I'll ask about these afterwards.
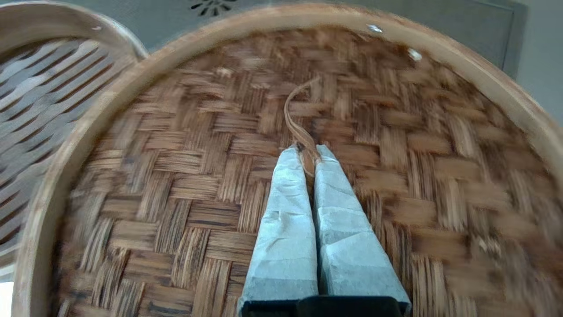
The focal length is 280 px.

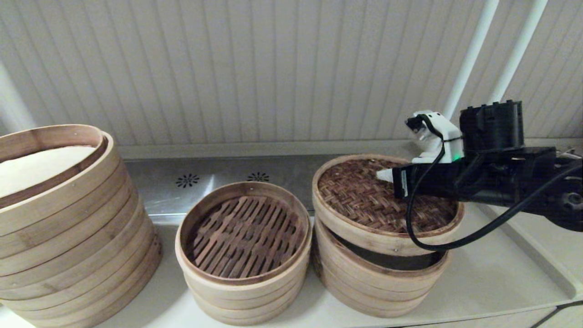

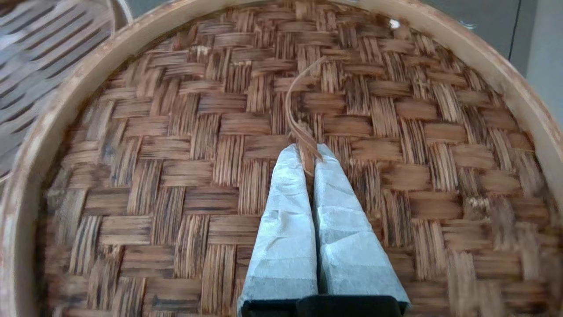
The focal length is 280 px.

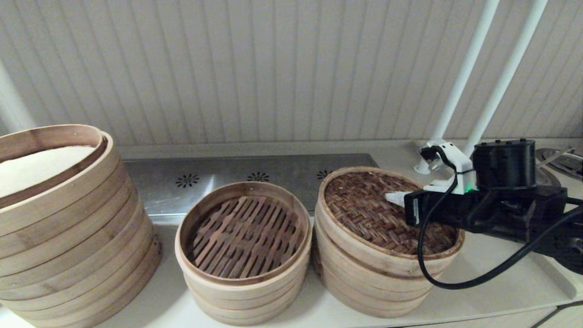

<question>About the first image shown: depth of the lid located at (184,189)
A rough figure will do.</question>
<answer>0.16 m</answer>
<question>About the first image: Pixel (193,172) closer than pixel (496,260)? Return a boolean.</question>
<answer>false</answer>
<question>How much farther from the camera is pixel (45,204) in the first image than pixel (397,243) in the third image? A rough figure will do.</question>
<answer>0.02 m</answer>
